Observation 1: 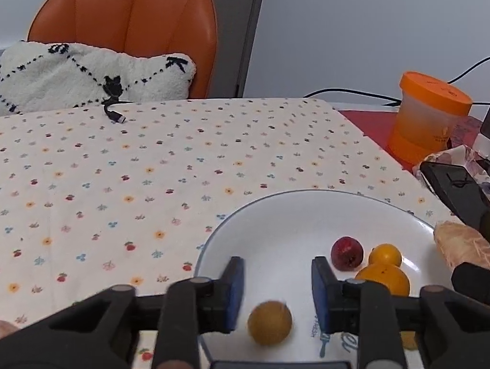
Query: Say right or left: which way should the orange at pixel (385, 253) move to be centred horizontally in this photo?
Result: Left.
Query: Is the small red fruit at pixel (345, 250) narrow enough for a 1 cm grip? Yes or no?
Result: No.
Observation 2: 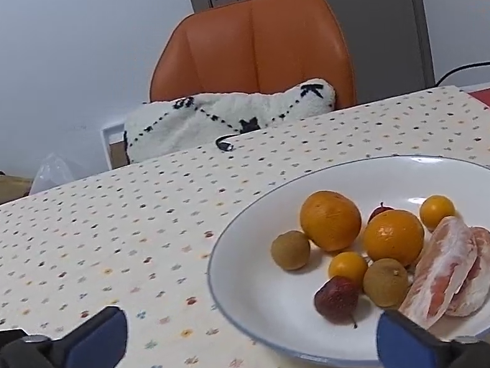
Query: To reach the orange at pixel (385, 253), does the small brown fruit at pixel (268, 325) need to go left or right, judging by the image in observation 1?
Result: Right.
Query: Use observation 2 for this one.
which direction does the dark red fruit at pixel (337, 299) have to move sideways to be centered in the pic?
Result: Left.
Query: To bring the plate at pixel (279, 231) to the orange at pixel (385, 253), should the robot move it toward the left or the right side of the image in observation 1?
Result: Right.
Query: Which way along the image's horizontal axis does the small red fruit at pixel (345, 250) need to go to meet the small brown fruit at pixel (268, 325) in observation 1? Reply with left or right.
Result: Left.
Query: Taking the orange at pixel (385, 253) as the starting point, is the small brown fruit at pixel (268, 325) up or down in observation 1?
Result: Down.
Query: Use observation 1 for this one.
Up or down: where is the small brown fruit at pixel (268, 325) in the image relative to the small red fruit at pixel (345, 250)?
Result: Down.
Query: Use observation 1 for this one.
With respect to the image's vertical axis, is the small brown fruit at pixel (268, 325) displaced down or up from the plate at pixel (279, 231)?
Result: Down.
